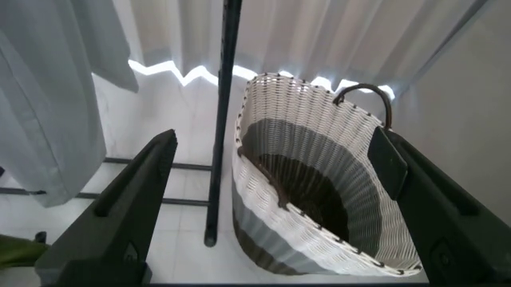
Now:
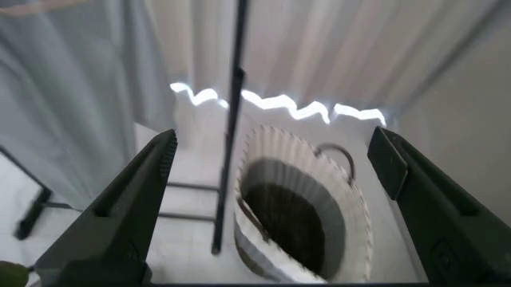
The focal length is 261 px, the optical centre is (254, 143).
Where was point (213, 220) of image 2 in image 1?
[206, 204]
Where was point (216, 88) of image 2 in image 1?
[207, 62]
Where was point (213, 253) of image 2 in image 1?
[207, 243]
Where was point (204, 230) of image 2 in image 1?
[194, 217]
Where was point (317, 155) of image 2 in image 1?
[337, 105]
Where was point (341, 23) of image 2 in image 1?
out of view
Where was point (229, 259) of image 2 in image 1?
[227, 249]
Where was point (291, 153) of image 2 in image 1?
[303, 109]
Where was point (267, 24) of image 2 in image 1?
out of view
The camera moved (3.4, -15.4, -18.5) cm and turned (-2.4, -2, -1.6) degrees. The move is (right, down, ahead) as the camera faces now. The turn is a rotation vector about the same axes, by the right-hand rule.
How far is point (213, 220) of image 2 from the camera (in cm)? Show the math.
In image 1: (206, 204)
Lens distortion: small
Without the rotation = (206, 204) rotated by (2.4, 2, 1.6) degrees = (214, 191)
Shift in y = 191 - 220 = -29 px
Pixels from centre = 191 - 143 = 48 px
Depth = (focal length × move down - pixels from centre × move ahead) / shift = (261 × (-15.4) - 48 × (-18.5)) / (-29) = (-4019.4 - (-888)) / (-29) = -3131.4 / (-29) = 108.0 cm
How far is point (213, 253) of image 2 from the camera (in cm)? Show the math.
In image 1: (207, 243)
Lens distortion: small
Without the rotation = (207, 243) rotated by (2.4, 2, 1.6) degrees = (214, 229)
Shift in y = 229 - 253 = -24 px
Pixels from centre = 229 - 143 = 86 px
Depth = (focal length × move down - pixels from centre × move ahead) / shift = (261 × (-15.4) - 86 × (-18.5)) / (-24) = (-4019.4 - (-1591)) / (-24) = -2428.4 / (-24) = 101.2 cm
